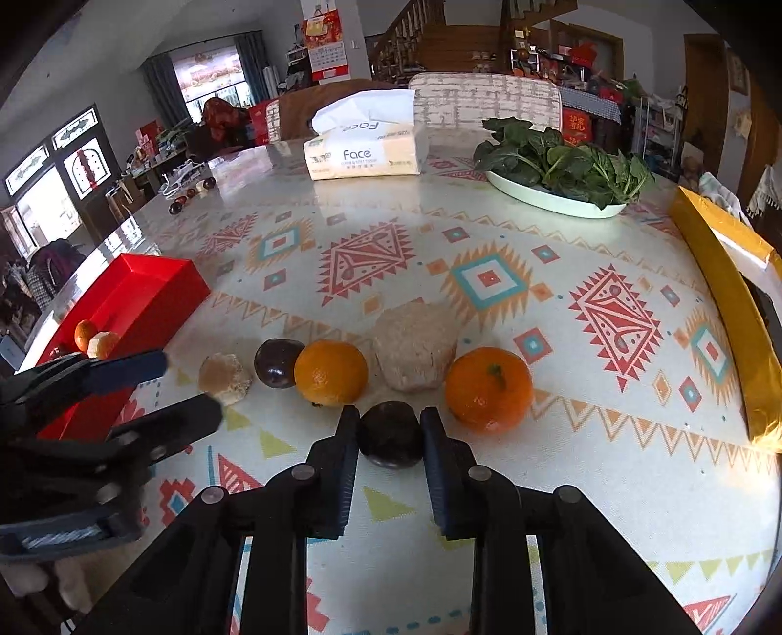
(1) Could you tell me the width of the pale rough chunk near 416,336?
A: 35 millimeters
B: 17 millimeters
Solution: A
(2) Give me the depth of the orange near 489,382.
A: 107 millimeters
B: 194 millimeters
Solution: A
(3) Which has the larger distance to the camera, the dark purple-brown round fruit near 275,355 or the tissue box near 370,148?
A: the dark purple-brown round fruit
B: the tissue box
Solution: B
